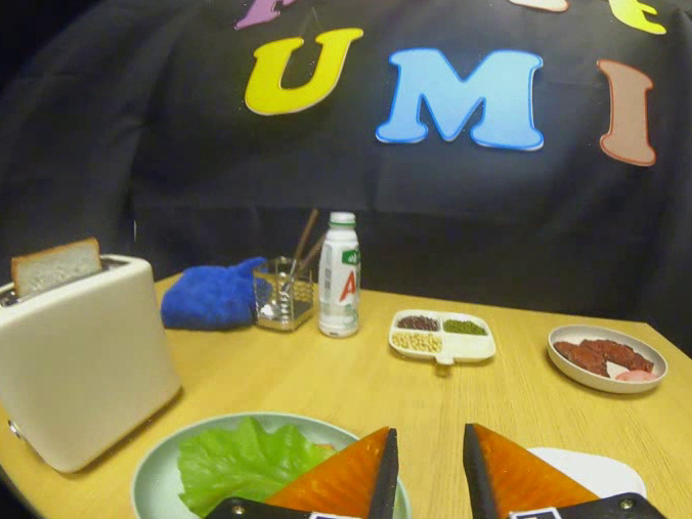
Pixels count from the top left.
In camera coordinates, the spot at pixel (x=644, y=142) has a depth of 46.4 centimetres.
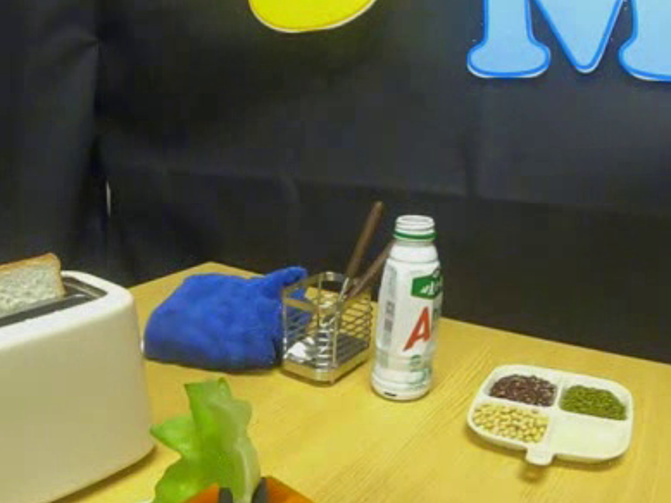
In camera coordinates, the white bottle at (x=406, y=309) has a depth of 53.8 centimetres.
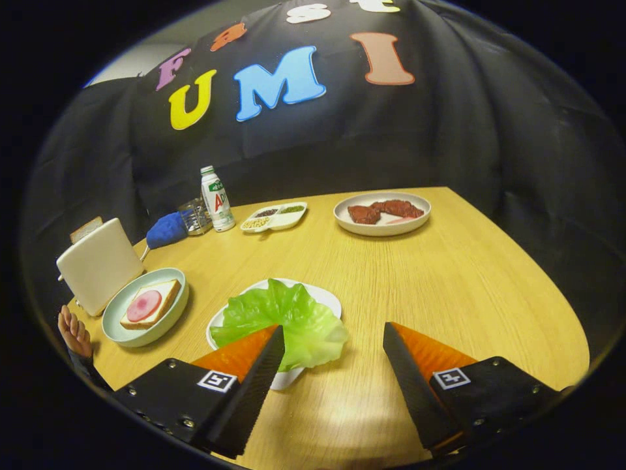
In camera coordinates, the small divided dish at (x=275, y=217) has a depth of 53.0 centimetres.
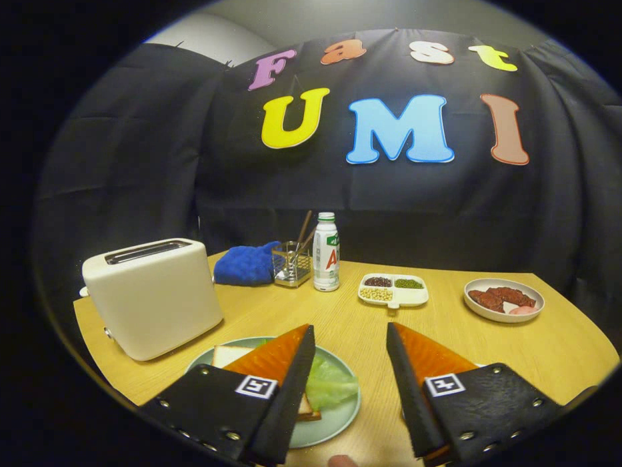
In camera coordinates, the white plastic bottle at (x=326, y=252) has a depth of 49.9 centimetres.
